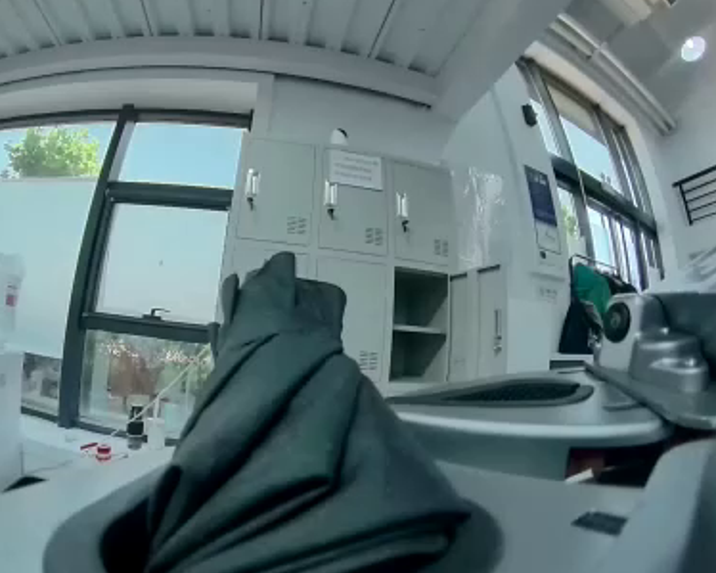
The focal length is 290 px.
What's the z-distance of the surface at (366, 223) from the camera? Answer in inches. Around 42 in.
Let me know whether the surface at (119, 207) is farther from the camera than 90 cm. yes
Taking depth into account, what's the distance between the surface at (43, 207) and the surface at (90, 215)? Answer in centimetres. About 45 cm, straight-line.
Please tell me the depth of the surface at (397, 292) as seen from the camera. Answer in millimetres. 1524 mm, roughly.
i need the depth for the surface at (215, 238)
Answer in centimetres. That's 152 cm.
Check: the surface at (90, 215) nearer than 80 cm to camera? no
